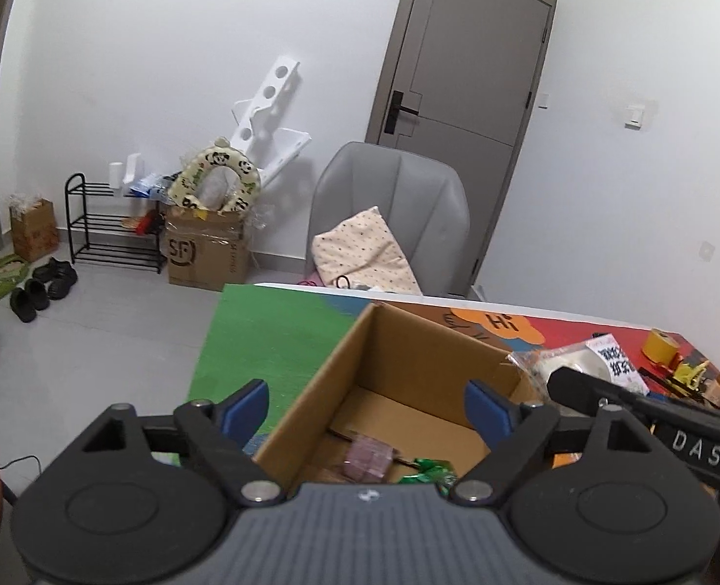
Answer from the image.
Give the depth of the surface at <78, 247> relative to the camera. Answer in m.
1.775 m
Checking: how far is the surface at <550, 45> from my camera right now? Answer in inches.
60.0 in
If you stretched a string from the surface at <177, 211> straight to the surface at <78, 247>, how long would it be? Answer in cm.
95.1 cm
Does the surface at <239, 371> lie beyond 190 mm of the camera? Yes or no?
Yes
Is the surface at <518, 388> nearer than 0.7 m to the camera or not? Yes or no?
Yes
